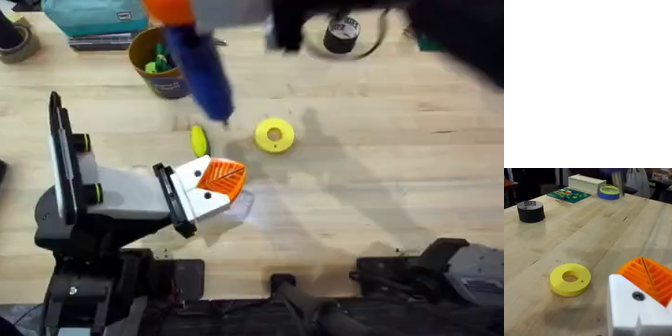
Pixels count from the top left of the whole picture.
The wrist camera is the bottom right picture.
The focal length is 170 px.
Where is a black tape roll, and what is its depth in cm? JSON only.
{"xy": [531, 211], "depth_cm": 55.7}
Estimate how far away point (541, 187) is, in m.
2.35
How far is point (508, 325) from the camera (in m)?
0.28
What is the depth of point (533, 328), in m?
0.28
